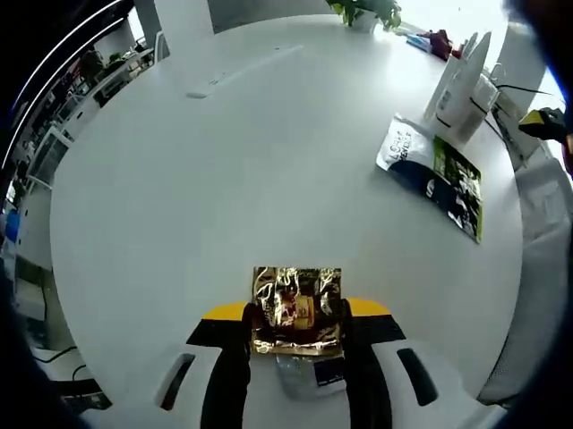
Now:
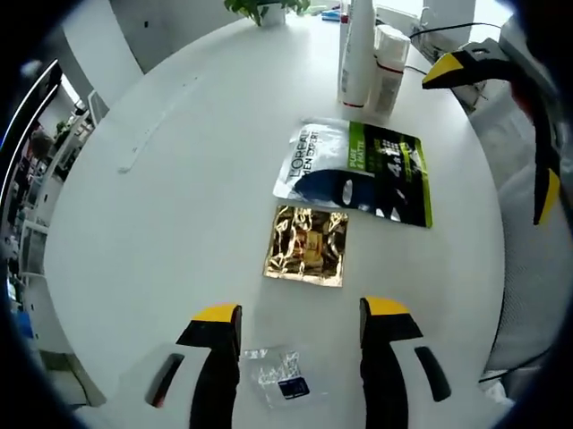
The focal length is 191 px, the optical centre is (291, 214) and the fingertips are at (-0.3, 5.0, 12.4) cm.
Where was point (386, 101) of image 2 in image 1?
[467, 131]
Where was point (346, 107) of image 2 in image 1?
[437, 122]
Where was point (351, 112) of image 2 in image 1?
[438, 128]
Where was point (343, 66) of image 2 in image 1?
[446, 89]
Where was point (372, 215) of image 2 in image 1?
[444, 214]
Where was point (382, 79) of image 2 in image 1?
[470, 112]
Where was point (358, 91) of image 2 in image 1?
[453, 113]
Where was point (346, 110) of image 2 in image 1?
[435, 125]
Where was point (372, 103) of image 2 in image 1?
[455, 128]
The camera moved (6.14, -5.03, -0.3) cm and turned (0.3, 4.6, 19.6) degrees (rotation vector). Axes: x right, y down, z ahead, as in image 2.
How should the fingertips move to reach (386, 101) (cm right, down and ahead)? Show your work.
Match in image 1: (467, 131)
Lens distortion: too large to triangulate
Depth ≈ 16.6 cm
Right of the camera ≈ 10.6 cm
Down from the camera ≈ -12.7 cm
Offset = (right, down, depth) - fingertips = (10.6, -12.7, 16.6) - (-0.3, 5.0, 12.4) = (10.9, -17.7, 4.2) cm
Between the fingers? no
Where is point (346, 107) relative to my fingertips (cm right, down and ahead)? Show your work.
Match in image 1: (437, 122)
Lens distortion: too large to triangulate
Depth ≈ 18.2 cm
Right of the camera ≈ 6.2 cm
Down from the camera ≈ -11.9 cm
Offset = (right, down, depth) - fingertips = (6.2, -11.9, 18.2) - (-0.3, 5.0, 12.4) = (6.5, -16.9, 5.8) cm
Between the fingers? no
